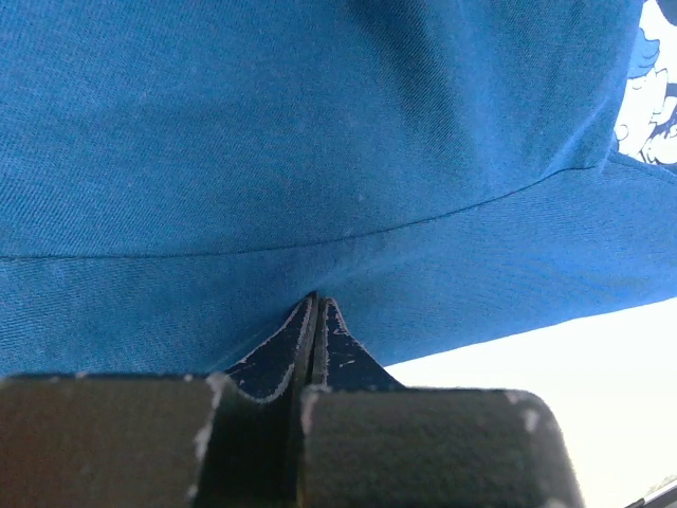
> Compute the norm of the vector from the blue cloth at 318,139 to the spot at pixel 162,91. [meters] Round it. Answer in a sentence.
As the crow flies, the blue cloth at 318,139 to the spot at pixel 162,91 is 0.04 metres.
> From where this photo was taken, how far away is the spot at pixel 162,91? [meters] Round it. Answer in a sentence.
Looking through the camera, the spot at pixel 162,91 is about 0.09 metres away.
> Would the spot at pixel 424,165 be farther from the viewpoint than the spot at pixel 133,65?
Yes.
